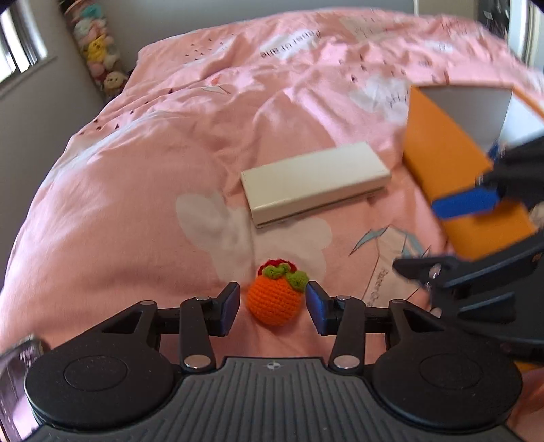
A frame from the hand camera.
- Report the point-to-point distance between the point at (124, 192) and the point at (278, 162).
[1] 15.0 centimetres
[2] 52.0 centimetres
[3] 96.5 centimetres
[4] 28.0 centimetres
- [1]
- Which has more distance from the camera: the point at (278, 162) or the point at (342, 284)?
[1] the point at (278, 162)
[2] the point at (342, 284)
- [1]
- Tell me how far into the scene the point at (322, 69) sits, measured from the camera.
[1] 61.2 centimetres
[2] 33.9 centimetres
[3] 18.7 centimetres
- [2]
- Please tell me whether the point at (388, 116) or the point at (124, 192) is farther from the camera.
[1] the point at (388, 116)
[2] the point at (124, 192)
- [1]
